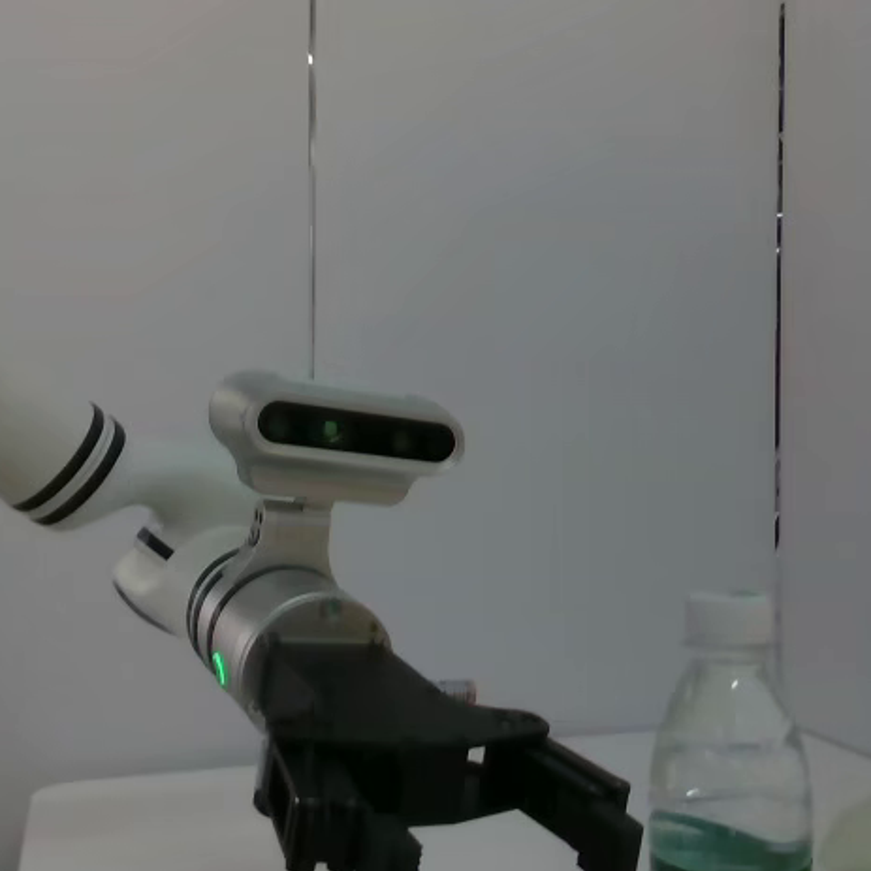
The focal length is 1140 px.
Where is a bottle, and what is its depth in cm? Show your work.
Location: (730, 798)
Endpoints: (655, 747), (802, 747)
Size in the image = 802 - 655 = 147 px
Physical size ~ 5.2 cm
Distance from the camera = focal length * physical size / size in the image = 1140 * 5.2 / 147 = 40.3 cm
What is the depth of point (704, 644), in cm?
40.6
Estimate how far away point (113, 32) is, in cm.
80.0
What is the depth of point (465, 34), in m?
0.879
